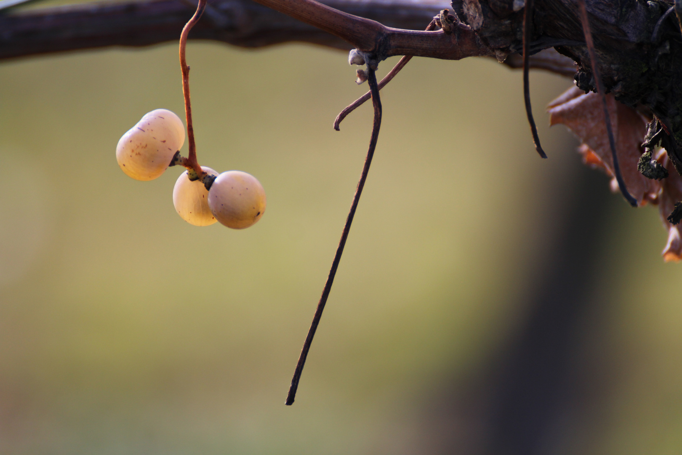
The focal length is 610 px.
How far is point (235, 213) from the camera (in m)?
0.133
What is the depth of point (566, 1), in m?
0.123
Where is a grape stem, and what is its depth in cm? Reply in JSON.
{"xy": [343, 235], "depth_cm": 12.7}
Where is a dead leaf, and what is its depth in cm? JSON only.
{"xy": [598, 141], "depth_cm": 17.3}
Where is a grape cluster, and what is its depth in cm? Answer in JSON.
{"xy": [190, 192], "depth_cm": 14.1}
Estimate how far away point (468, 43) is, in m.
0.130
